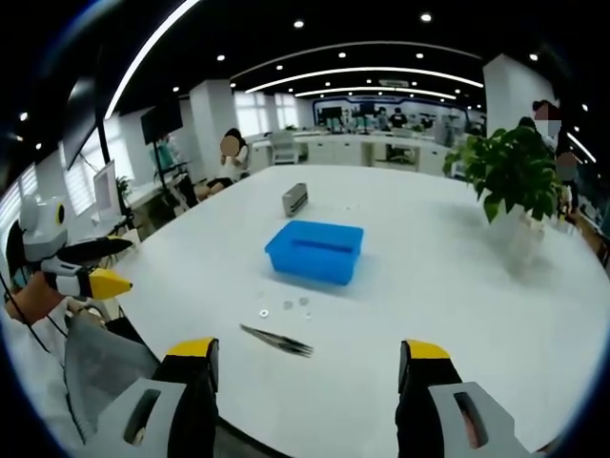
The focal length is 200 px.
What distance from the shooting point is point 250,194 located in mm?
819

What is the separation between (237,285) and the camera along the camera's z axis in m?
0.37

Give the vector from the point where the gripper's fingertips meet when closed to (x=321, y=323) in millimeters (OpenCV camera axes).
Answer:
(18, 57, 162)

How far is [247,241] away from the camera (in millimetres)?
503

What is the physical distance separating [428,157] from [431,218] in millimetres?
2204

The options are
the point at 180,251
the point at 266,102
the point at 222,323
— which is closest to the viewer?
the point at 222,323

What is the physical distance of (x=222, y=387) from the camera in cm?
20.5

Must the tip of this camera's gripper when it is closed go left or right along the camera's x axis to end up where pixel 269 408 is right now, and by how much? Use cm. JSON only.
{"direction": "left", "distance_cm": 5.0}

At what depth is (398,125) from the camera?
4299 mm

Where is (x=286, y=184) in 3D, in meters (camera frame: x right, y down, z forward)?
(-0.093, -0.271, 0.869)

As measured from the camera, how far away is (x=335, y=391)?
198 mm

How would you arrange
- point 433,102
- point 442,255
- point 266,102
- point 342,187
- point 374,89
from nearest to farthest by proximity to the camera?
1. point 442,255
2. point 342,187
3. point 433,102
4. point 374,89
5. point 266,102

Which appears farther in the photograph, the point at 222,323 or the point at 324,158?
the point at 324,158

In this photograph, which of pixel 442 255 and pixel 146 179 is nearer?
pixel 442 255

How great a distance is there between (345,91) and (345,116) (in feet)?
3.12

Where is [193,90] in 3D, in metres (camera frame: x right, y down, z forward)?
(-2.395, -3.279, 2.794)

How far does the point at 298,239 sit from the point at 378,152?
4548 mm

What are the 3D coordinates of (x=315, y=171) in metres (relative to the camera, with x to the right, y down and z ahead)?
(0.041, -0.391, 1.014)

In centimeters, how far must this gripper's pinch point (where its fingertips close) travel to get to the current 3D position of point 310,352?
15.0

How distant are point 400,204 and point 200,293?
0.61 metres

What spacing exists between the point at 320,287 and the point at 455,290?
0.26 meters

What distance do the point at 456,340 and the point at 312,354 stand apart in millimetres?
219

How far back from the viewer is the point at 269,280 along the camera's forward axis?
378mm

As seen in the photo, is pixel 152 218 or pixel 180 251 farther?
pixel 152 218

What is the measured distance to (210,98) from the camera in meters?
2.92

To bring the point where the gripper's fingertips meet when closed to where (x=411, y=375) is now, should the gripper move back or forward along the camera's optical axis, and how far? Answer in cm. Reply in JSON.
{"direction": "back", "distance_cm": 3.9}

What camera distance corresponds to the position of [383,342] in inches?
9.71
